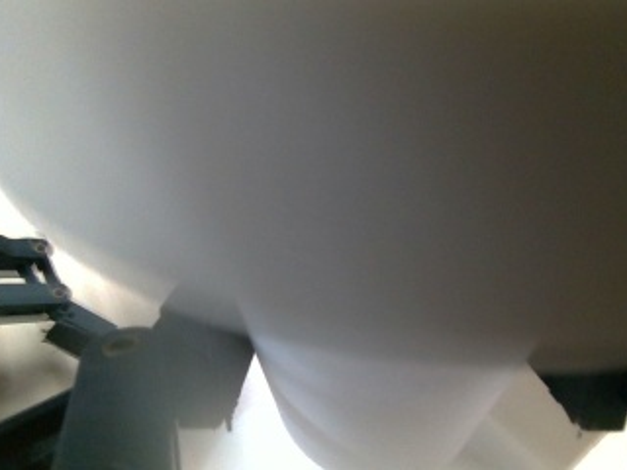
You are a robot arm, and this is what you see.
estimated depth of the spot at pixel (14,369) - 0.21 m
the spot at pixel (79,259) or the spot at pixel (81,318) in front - The spot at pixel (81,318)
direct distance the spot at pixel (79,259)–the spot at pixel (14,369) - 0.08 m
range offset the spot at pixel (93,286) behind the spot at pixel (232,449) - 0.07 m
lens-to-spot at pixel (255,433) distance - 0.19 m
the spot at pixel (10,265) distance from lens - 0.18 m
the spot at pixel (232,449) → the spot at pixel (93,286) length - 0.13 m
